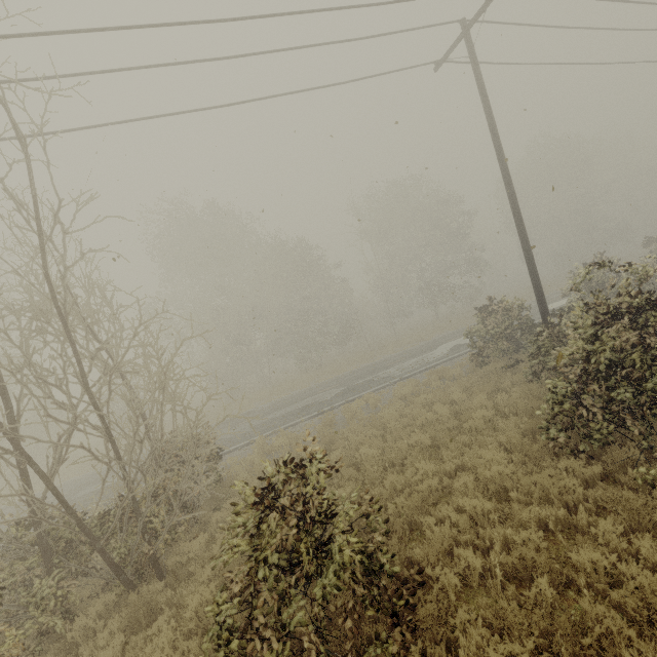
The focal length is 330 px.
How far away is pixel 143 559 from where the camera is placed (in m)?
7.56

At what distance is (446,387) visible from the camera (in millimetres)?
14031

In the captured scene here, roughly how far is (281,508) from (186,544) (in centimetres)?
499

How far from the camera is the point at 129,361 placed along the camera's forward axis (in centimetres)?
936

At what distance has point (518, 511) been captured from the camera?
579 centimetres

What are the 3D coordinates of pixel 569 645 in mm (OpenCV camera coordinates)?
(2782, 3660, 3797)

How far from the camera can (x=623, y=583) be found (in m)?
4.43

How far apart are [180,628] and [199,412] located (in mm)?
3851

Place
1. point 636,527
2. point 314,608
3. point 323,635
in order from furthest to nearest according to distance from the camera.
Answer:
point 636,527 > point 323,635 > point 314,608

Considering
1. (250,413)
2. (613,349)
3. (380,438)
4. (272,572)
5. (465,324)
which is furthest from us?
(465,324)

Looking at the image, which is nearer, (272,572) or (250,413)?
(272,572)

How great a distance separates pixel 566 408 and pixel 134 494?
9.48m

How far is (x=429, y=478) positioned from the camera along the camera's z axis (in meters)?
7.89

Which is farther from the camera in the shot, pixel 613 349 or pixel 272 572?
pixel 613 349

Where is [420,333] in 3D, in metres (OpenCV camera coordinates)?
(8.39, 0.42, 30.00)

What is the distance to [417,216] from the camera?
32781mm

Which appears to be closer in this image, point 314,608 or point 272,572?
point 272,572

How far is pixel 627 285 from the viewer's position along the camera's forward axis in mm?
5781

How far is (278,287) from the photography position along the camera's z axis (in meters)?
30.9

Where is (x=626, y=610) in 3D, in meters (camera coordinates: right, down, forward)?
(3.73, 3.52, 4.11)
